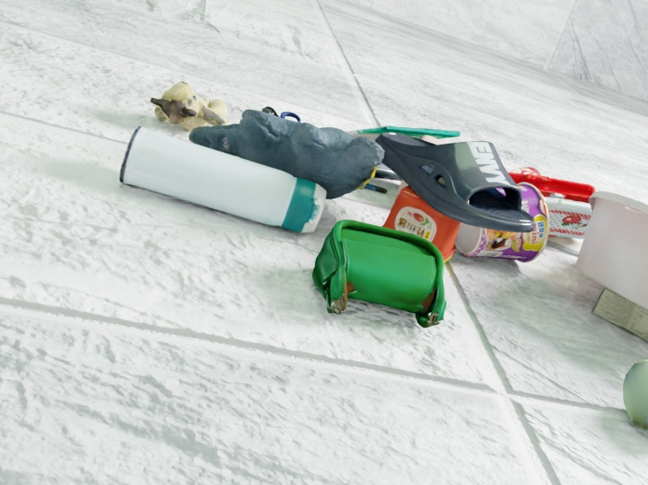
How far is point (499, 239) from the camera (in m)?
1.005
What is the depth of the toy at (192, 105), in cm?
110.6
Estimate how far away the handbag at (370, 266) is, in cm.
82.1
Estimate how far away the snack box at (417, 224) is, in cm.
98.7
